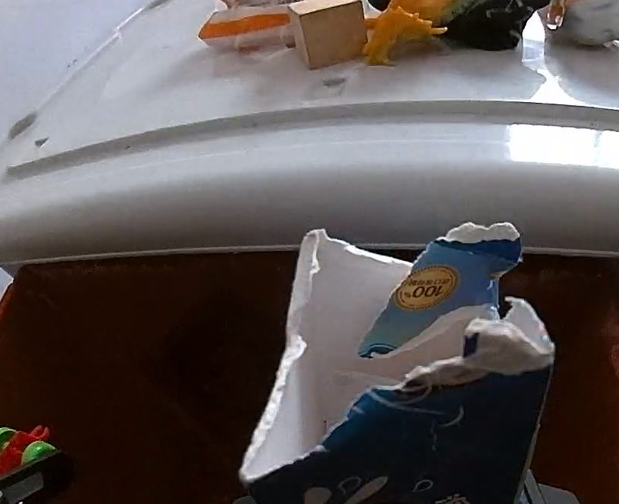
Need the closer of the spot at (357, 324) and the spot at (299, 233) to the camera.
the spot at (357, 324)
delta depth the spot at (24, 201) vs the spot at (209, 190), in mm?
52mm
For the spot at (244, 367) and the spot at (484, 192), which is farther from the camera?
the spot at (244, 367)
At what distance from the camera does the spot at (368, 213) appear, in mm?
169mm
